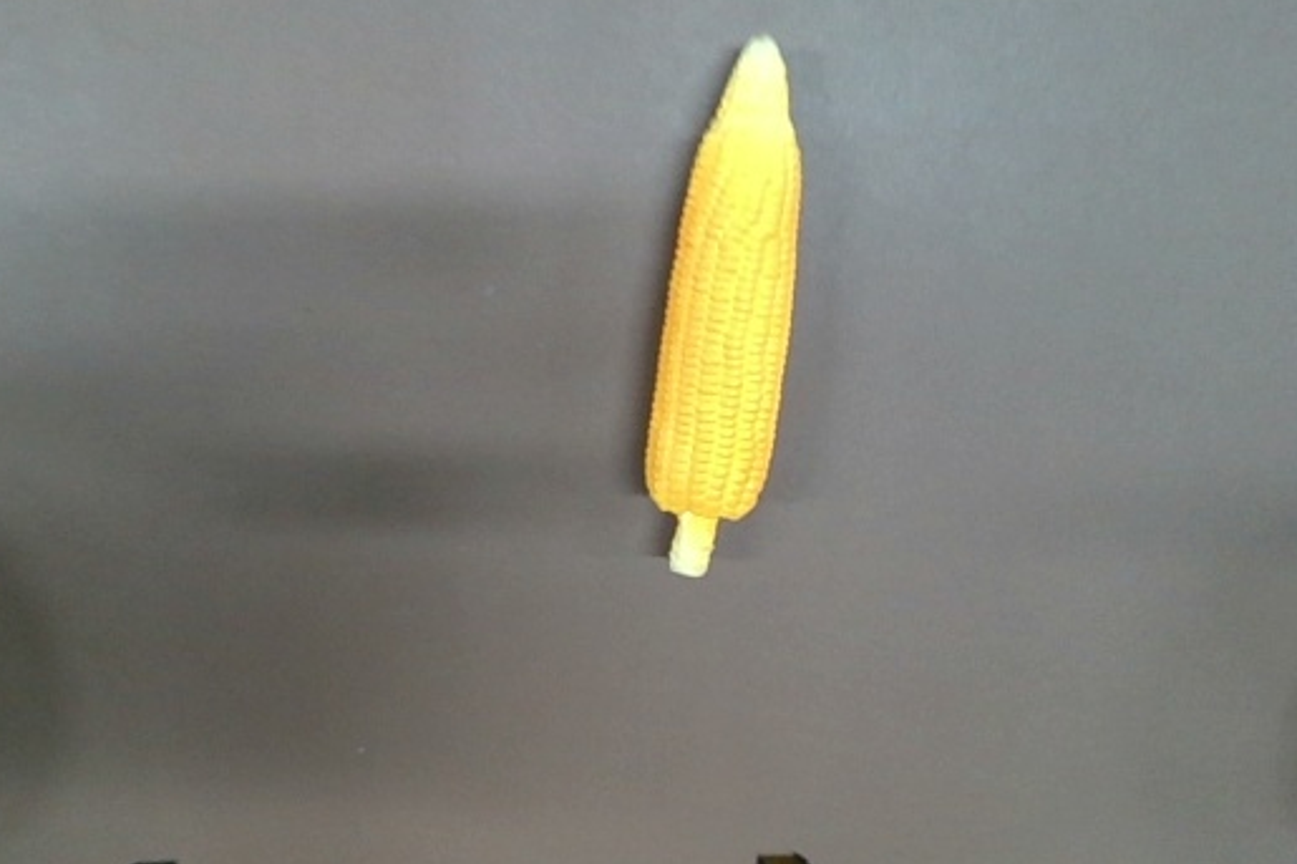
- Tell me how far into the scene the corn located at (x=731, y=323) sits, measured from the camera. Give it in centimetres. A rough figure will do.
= 37
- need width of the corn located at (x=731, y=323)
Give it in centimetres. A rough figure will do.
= 5
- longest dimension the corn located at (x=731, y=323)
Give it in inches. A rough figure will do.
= 8
